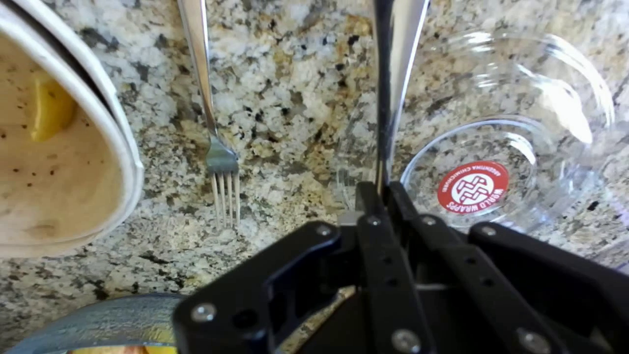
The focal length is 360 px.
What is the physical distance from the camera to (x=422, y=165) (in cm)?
30.6

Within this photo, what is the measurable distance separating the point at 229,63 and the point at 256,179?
100 millimetres

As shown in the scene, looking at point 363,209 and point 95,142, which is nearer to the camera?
point 363,209

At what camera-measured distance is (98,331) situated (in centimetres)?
27.1

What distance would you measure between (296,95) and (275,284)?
7.22 inches

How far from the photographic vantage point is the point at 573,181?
33.0 centimetres

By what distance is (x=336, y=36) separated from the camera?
0.234m

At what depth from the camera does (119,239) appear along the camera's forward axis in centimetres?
33.6

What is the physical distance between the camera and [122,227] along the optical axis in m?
0.327

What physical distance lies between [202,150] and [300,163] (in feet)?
0.257

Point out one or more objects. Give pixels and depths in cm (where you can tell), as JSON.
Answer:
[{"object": "red label", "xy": [473, 187], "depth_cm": 27.1}, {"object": "silver fork", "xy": [400, 54]}]

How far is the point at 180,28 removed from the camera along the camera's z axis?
0.224 metres

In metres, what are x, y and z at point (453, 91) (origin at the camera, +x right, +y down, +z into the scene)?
(0.100, -0.064, 0.265)

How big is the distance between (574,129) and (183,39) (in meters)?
0.306

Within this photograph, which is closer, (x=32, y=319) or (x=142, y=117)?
(x=142, y=117)

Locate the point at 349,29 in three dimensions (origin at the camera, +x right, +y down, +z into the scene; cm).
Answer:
(2.1, -9.6, 23.2)

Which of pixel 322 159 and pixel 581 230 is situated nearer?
pixel 322 159

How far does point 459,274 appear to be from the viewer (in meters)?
0.092
